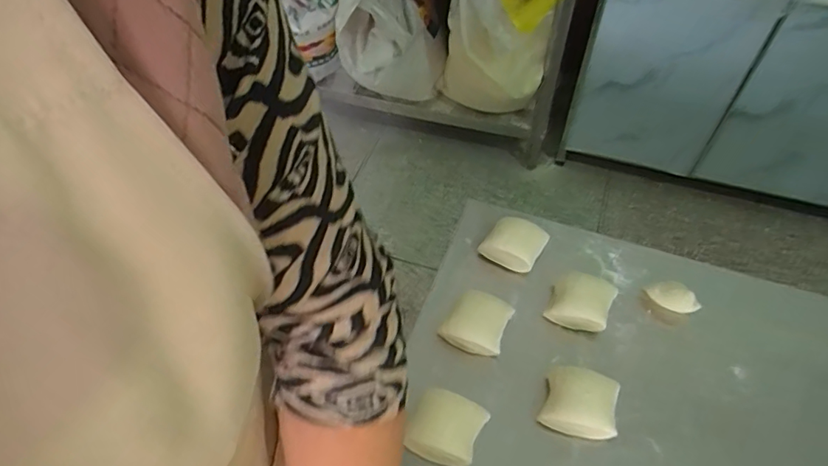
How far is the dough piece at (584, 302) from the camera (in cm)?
60.4
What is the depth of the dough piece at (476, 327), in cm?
59.2
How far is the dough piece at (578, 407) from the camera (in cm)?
53.5
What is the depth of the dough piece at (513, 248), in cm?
64.8
